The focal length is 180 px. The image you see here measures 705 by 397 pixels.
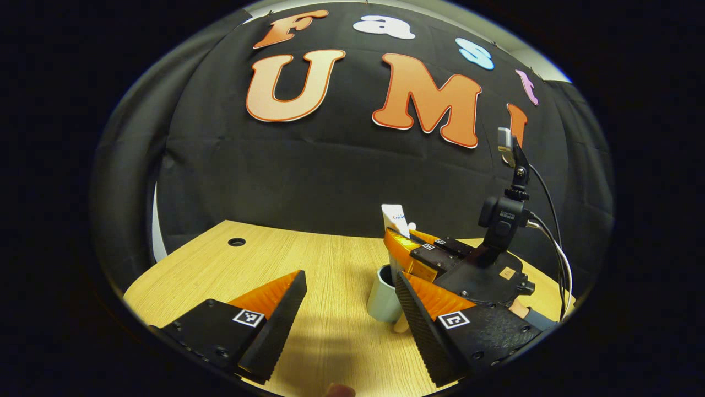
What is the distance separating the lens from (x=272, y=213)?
0.549m

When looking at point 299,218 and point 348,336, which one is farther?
point 299,218

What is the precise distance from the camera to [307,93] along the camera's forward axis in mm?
409

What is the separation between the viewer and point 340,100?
0.423 metres

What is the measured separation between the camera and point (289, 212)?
21.64 inches

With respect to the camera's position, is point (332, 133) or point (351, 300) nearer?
point (351, 300)

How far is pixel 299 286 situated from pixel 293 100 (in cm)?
52.3

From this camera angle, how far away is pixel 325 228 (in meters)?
0.576

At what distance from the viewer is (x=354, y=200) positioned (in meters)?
0.542

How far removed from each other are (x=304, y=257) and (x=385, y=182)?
0.338 metres

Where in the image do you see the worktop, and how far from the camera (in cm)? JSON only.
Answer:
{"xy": [275, 259], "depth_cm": 39.6}

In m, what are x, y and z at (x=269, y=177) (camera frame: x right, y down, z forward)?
(-0.258, -0.090, 0.501)

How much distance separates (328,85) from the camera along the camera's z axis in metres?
0.402

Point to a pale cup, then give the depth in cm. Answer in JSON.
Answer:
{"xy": [384, 300], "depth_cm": 23.8}

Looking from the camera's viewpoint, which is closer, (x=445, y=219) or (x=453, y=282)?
(x=453, y=282)

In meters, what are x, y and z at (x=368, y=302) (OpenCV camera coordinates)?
(0.030, 0.211, 0.277)

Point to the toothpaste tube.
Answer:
(396, 218)

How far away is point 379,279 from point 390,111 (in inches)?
18.91

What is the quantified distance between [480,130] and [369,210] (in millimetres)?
526

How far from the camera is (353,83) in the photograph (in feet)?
1.320
